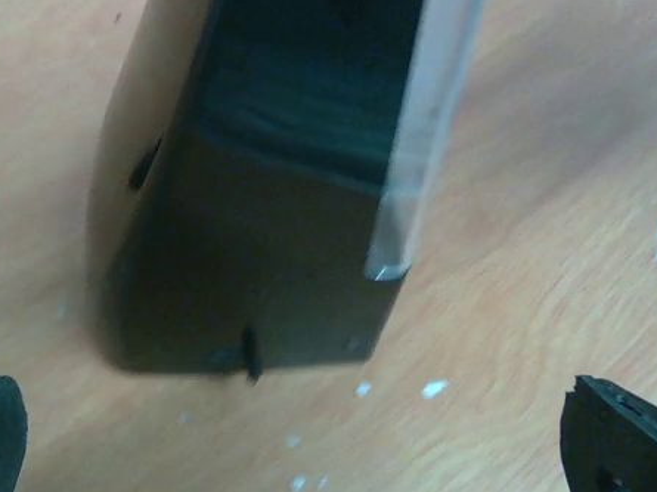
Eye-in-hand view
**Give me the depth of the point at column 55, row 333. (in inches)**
Depth: 8in.

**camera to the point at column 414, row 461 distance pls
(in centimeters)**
Roughly 22cm.

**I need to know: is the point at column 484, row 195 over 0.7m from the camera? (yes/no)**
no

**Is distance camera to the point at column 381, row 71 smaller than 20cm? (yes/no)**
yes

